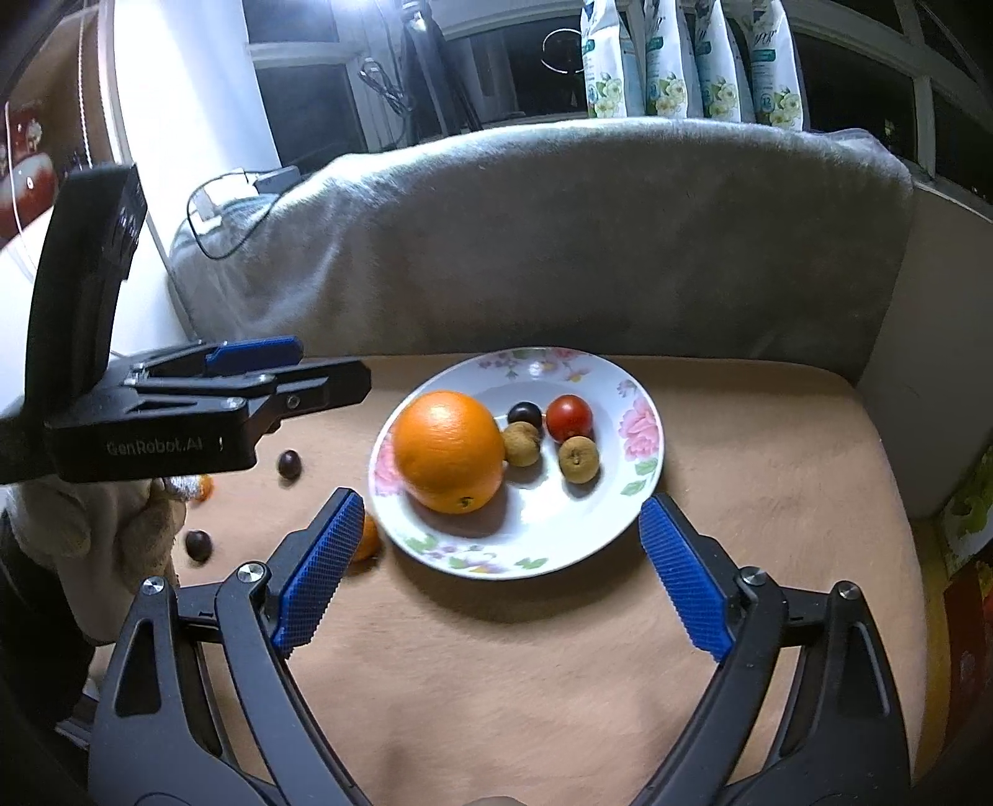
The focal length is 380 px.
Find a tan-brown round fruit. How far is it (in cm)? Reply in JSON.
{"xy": [577, 454], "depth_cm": 21.3}
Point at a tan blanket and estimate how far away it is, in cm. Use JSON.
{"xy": [446, 689], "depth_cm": 14.1}
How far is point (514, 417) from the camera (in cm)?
25.2
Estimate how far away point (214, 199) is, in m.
0.315
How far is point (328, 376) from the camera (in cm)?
13.6
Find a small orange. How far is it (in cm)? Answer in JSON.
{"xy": [446, 438], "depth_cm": 19.3}
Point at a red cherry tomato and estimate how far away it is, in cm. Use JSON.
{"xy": [566, 418], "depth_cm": 23.0}
